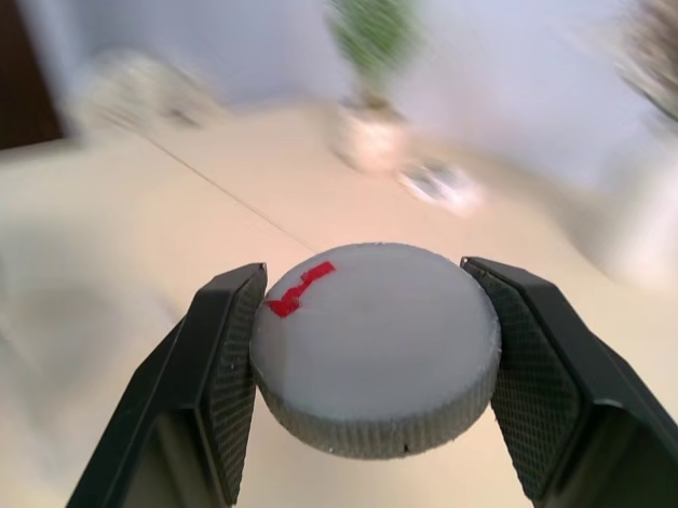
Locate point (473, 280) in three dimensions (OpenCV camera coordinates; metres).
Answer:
(0.028, 0.006, 0.089)

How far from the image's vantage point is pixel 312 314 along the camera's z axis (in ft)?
0.272

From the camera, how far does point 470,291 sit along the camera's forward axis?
0.280ft

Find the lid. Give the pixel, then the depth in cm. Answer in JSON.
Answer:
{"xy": [377, 344], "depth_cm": 7.6}

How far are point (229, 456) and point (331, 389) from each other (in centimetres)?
1.9

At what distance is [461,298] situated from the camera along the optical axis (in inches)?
3.30

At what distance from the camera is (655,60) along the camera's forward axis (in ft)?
1.053

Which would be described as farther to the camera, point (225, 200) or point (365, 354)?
point (225, 200)

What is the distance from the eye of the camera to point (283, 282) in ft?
0.305

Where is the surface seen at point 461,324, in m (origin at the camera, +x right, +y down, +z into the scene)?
(0.022, 0.013, 0.078)

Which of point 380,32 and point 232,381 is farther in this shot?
point 380,32

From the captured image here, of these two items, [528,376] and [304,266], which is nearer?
[528,376]

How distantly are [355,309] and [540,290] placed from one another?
3.3cm

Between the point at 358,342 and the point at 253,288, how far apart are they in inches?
1.00

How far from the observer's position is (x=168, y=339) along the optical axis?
7.0 cm

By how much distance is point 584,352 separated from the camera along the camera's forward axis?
0.063m

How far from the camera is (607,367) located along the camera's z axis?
6.2 centimetres

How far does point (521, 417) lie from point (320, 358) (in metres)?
0.036
